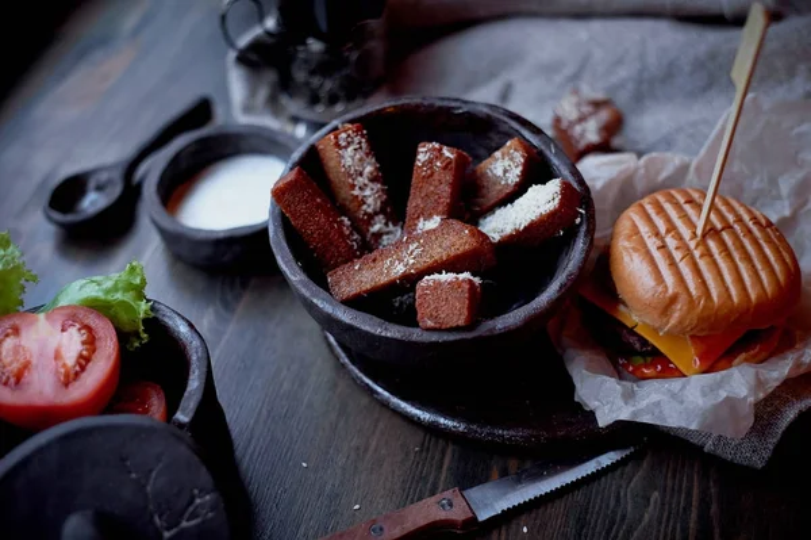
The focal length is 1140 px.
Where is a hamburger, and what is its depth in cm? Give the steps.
Pixel: (691, 286)
Endpoints: (585, 310), (796, 264)
Size in the image = sqrt((796 - 585)**2 + (310 - 264)**2) = 216 px
Actual size ~ 10.9 cm
Depth = focal length * actual size / size in the image = 1140 * 10.9 / 216 = 57.5 cm
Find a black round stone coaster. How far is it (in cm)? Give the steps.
Pixel: (489, 397)
Endpoints: (338, 359), (641, 429)
Size in the image = sqrt((641 - 338)**2 + (429 - 359)**2) = 311 px
Actual size ~ 15.9 cm
Depth = focal length * actual size / size in the image = 1140 * 15.9 / 311 = 58.3 cm
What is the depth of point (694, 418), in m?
0.547
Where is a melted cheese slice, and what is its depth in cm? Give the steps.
Pixel: (669, 345)
Endpoints: (580, 294), (717, 359)
Size in the image = sqrt((717 - 580)**2 + (359 - 294)**2) = 152 px
Actual size ~ 7.6 cm
Depth = focal length * actual size / size in the image = 1140 * 7.6 / 152 = 57.0 cm
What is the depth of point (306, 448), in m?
0.578
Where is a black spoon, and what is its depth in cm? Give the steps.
Pixel: (115, 182)
Endpoints: (61, 226), (211, 103)
Size in the image = sqrt((211 - 61)**2 + (226 - 103)**2) = 194 px
Actual size ~ 11.8 cm
Depth = focal length * actual size / size in the image = 1140 * 11.8 / 194 = 69.3 cm
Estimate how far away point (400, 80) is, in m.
0.777
